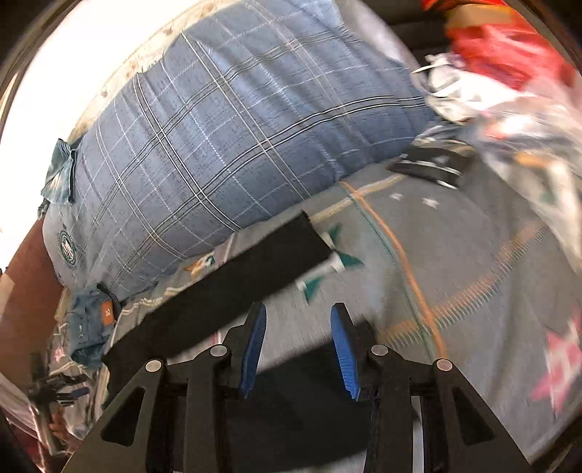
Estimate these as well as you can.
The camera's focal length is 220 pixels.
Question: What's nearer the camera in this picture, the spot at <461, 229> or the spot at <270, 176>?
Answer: the spot at <461, 229>

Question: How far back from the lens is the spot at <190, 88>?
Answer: 33.6 cm

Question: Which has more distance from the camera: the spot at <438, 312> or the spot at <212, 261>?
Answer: the spot at <212, 261>

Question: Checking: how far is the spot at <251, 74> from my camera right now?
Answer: 34.1 cm

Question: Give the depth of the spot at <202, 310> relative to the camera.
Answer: 33.7 cm

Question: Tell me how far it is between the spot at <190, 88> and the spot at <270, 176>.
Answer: 26.3 cm

